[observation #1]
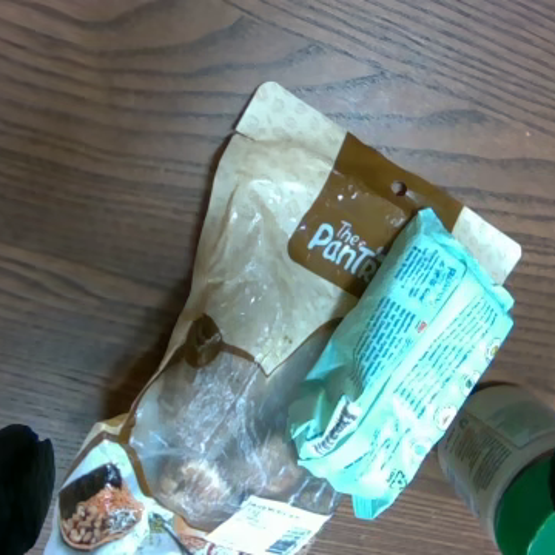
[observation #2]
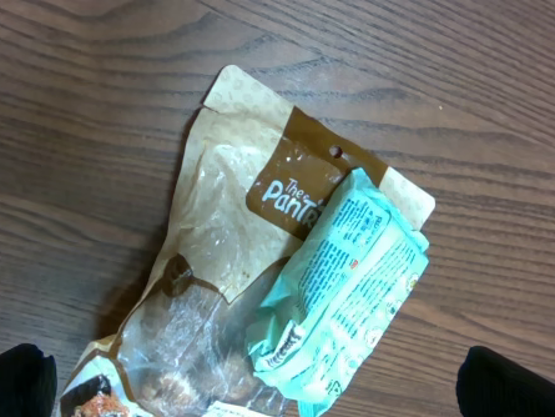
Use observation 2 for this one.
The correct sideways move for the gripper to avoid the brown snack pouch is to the right.
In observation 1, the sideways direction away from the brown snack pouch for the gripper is right.
